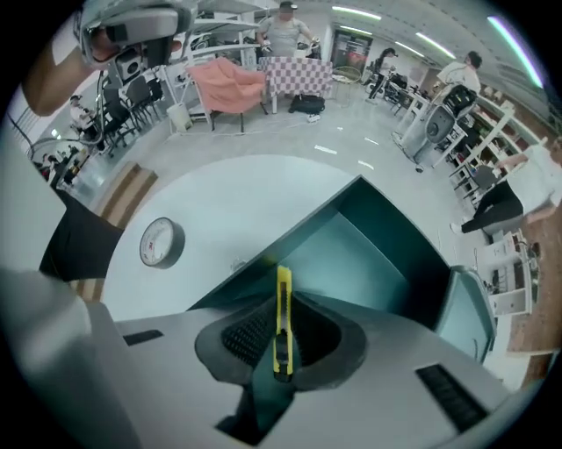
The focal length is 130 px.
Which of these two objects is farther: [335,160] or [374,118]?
[374,118]

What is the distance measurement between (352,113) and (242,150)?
2.844m

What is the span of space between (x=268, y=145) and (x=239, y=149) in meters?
0.409

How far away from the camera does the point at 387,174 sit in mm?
1539

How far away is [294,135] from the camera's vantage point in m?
1.808

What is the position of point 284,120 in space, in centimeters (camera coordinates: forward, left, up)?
(201.4, -6.2, 190.1)

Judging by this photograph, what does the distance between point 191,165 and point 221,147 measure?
498mm

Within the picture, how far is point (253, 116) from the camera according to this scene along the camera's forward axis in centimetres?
209.7

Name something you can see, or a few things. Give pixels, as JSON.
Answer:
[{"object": "box floor", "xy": [369, 254]}, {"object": "yellow utility knife", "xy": [283, 320]}, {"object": "tape roll", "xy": [161, 241]}]

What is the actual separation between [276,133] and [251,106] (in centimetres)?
60.5

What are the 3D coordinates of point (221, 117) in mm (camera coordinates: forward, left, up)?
(2117, 1203, 2201)

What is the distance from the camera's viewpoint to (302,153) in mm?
1628

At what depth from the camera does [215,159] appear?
1592 millimetres

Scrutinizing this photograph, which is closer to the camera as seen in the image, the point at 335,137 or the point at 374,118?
the point at 335,137

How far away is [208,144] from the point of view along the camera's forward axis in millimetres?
1749

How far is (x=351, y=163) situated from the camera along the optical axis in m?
1.584

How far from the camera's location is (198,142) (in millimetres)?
1790
